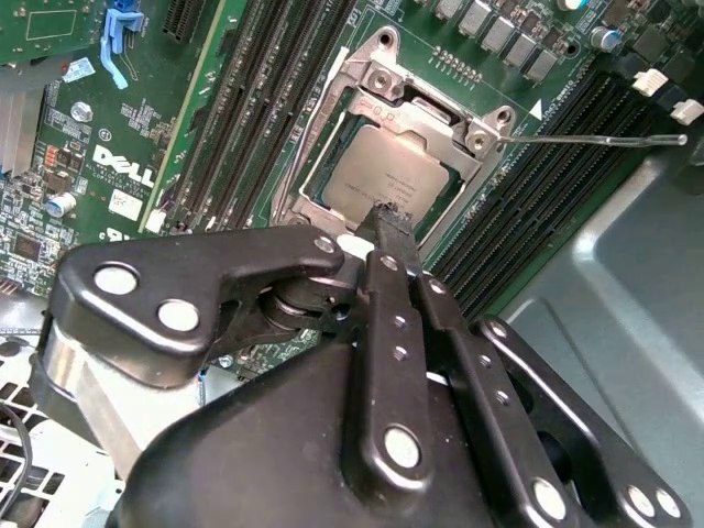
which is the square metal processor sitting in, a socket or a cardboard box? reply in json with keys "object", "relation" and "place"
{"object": "processor", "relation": "in", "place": "socket"}
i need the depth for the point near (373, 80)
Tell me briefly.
Close to 16.1 cm.
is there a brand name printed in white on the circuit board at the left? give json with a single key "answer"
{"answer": "yes"}
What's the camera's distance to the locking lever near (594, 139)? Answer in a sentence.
The camera is 13.1 cm from the locking lever near (594, 139).
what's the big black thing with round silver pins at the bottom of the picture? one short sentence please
it's a robot gripper with jointed black fingers.
